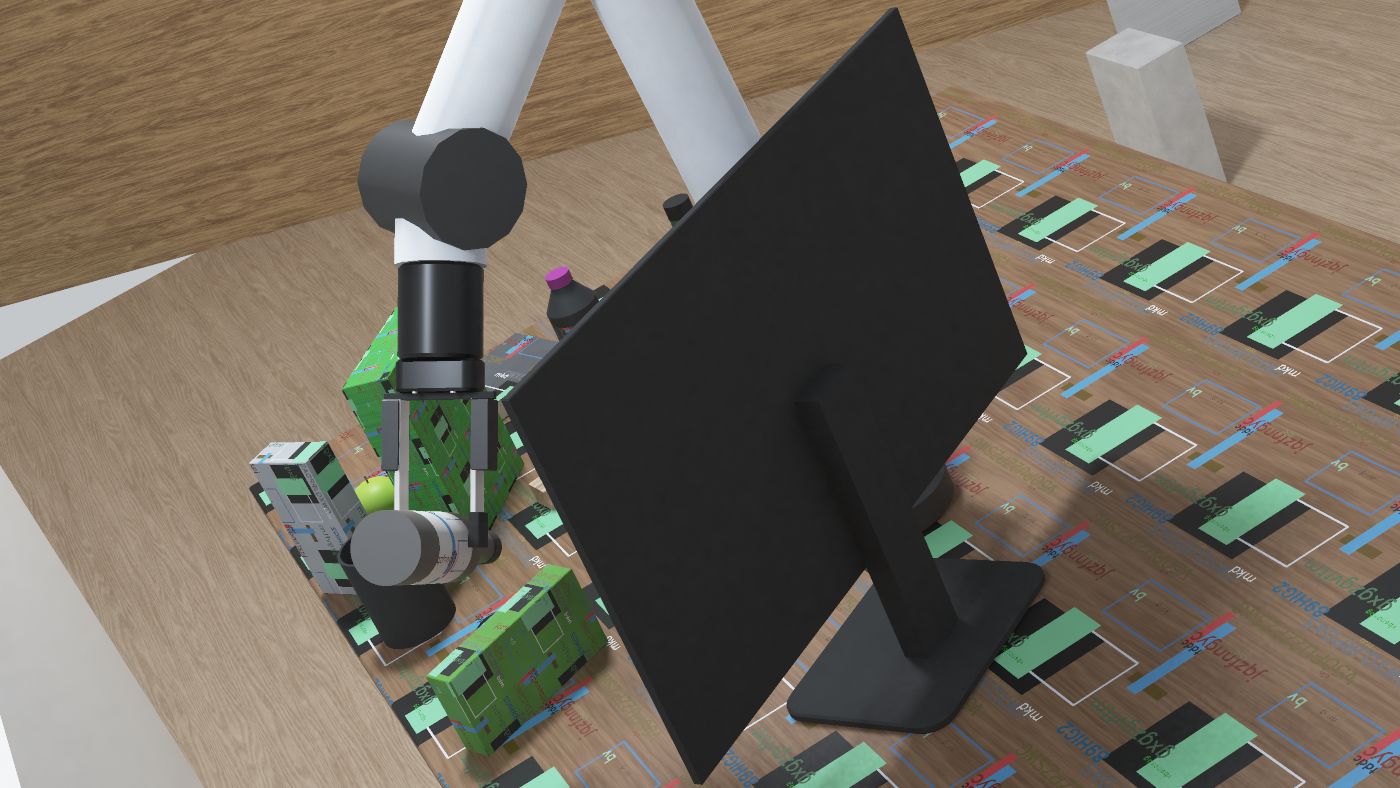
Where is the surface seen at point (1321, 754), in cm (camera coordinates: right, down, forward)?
(45.8, 26.6, 166.9)

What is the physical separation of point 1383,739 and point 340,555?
3.578 feet

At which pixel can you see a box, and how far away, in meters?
(312, 505), 2.404 meters

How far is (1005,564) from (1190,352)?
1.146 feet

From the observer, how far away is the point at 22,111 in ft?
21.72

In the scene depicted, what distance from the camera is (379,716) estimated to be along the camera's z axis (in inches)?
161.39

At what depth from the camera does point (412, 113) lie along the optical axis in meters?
6.31

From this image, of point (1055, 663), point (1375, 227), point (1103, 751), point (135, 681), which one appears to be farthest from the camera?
point (1375, 227)

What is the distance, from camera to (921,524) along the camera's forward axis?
6.972ft

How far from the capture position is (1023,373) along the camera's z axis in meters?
2.31

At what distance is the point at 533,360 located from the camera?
2745 mm

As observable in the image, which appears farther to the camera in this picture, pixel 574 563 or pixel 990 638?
pixel 574 563

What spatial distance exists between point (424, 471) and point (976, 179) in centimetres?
79.9

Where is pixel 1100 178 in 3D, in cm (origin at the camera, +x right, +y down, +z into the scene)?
(46.4, -24.9, 262.4)

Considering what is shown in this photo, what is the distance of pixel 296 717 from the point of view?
4211mm

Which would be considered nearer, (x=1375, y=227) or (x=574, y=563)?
(x=574, y=563)

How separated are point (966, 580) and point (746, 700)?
0.32 m

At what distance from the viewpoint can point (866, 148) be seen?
6.305 ft
